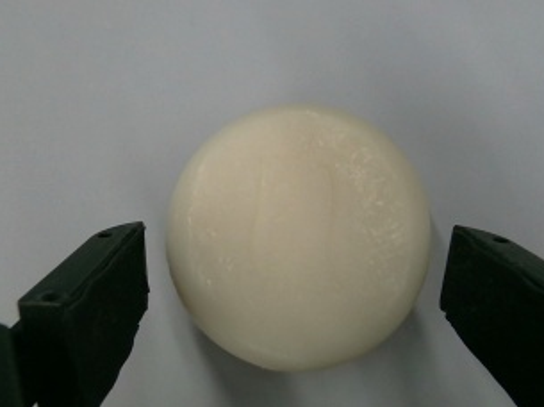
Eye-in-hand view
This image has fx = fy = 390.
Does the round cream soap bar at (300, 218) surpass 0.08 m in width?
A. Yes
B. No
B.
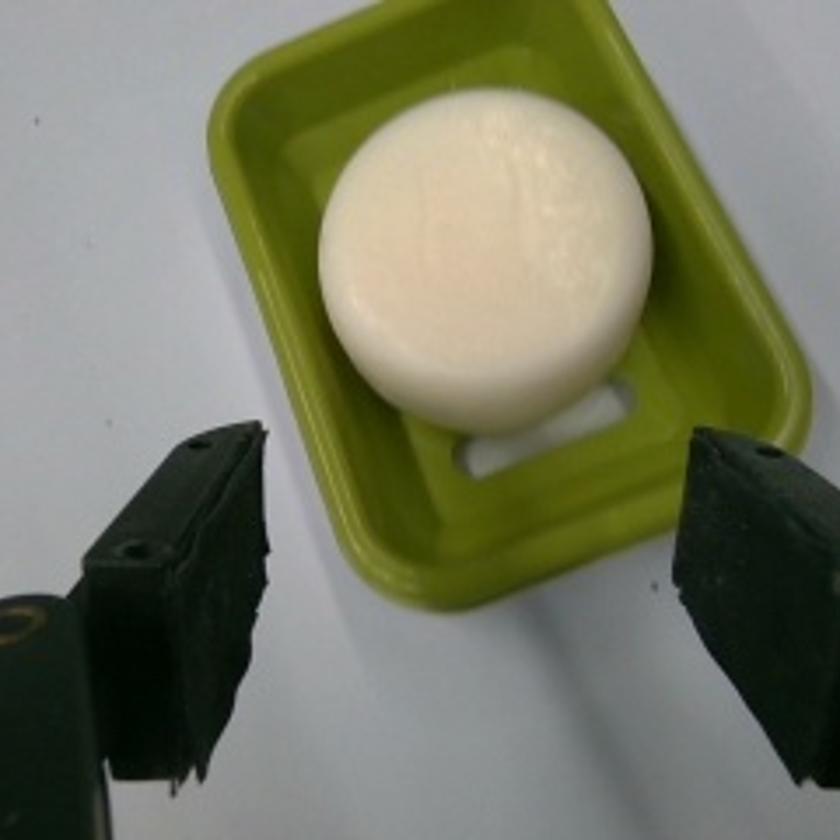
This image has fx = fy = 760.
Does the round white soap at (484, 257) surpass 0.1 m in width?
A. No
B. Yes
A.
